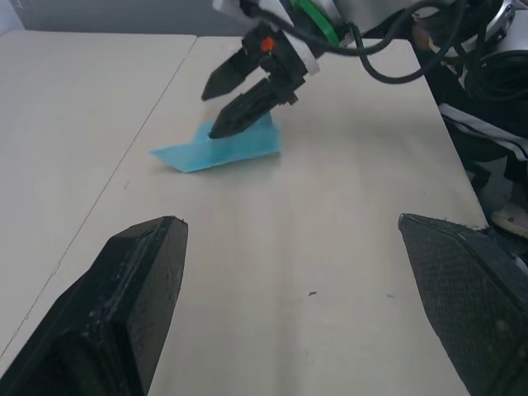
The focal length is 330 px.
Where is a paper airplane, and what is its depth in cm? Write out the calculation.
Position in the image: (223, 148)
Edges: (152, 155), (277, 130)
Size in the image = sqrt((277 - 152)**2 + (155 - 130)**2) = 127 px
Physical size ~ 13.6 cm
Distance from the camera = focal length * physical size / size in the image = 330 * 13.6 / 127 = 35.3 cm
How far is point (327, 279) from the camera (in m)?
0.258
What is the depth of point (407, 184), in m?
0.333
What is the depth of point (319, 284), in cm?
25.5
